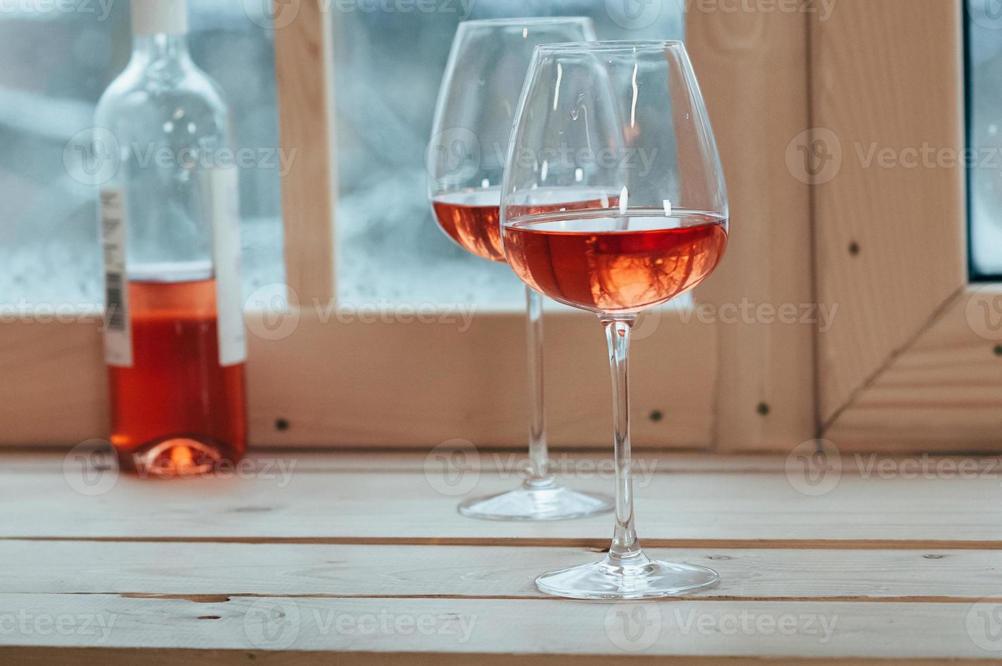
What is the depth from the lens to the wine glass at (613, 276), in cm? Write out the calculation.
Edge pixels: (613, 41), (613, 599)
Actual span across the line of sight ≈ 22.7 cm
Span in pixels = 599 − 41 = 558 px
Focal length ≈ 3580 px
Distance from the camera = focal length × actual span ÷ span in pixels = 3580 × 22.7 ÷ 558 = 145.6 cm
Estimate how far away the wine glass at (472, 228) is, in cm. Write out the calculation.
Edge pixels: (507, 18), (526, 519)
Actual span across the line of sight ≈ 22.7 cm
Span in pixels = √((526 − 507)² + (519 − 18)²) = 501 px
Distance from the camera = focal length × actual span ÷ span in pixels = 3580 × 22.7 ÷ 501 = 162.2 cm
